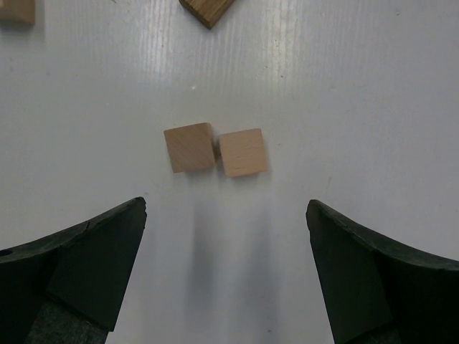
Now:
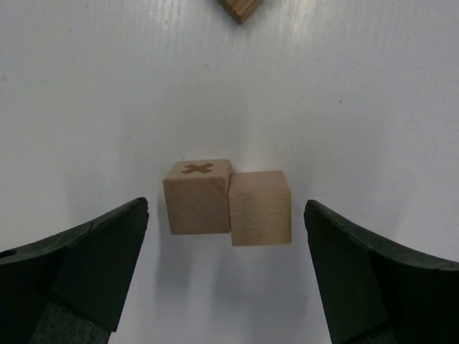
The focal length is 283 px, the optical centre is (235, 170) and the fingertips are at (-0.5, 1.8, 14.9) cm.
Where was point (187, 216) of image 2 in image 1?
[183, 155]
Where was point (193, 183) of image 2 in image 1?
[186, 130]
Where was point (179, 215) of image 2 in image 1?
[178, 155]
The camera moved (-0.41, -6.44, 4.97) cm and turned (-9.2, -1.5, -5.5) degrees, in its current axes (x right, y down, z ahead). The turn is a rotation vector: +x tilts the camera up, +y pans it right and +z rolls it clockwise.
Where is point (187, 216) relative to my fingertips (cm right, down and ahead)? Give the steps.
In image 1: (183, 155)
Lens distortion: small
Corrected for the turn = (183, 155) rotated by (9.2, 1.5, 5.5) degrees = (193, 104)
Shift in y = 104 - 216 = -112 px
Pixels from centre = 104 - 170 = -66 px
Depth = (focal length * move down - pixels from centre * move ahead) / shift = (283 * (-6.44) - (-66) * 4.97) / (-112) = (-1822.52 - (-328.02)) / (-112) = -1494.5 / (-112) = 13.3 cm
Right of the camera = (x - centre x) * depth / focal length = (187 - 235) * 13.3 / 283 = -2.3 cm
Down from the camera = (y - centre y) * depth / focal length = (216 - 170) * 13.3 / 283 = 2.2 cm
Offset = (right, down, depth) - fingertips = (-2.3, 2.2, 13.3) - (-0.5, 1.8, 14.9) = (-1.8, 0.4, -1.6) cm
If I closed now, would that point be between the fingertips? maybe
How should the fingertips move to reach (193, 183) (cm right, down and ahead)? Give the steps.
In image 1: (186, 130)
Lens distortion: small
Corrected for the turn = (186, 130) rotated by (9.2, 1.5, 5.5) degrees = (198, 78)
Shift in y = 78 - 183 = -105 px
Pixels from centre = 78 - 170 = -92 px
Depth = (focal length * move down - pixels from centre * move ahead) / shift = (283 * (-6.44) - (-92) * 4.97) / (-105) = (-1822.52 - (-457.24)) / (-105) = -1365.28 / (-105) = 13.0 cm
Right of the camera = (x - centre x) * depth / focal length = (193 - 235) * 13.0 / 283 = -1.9 cm
Down from the camera = (y - centre y) * depth / focal length = (183 - 170) * 13.0 / 283 = 0.6 cm
Offset = (right, down, depth) - fingertips = (-1.9, 0.6, 13.0) - (-0.5, 1.8, 14.9) = (-1.4, -1.2, -1.9) cm
If I closed now, would that point be between the fingertips? no
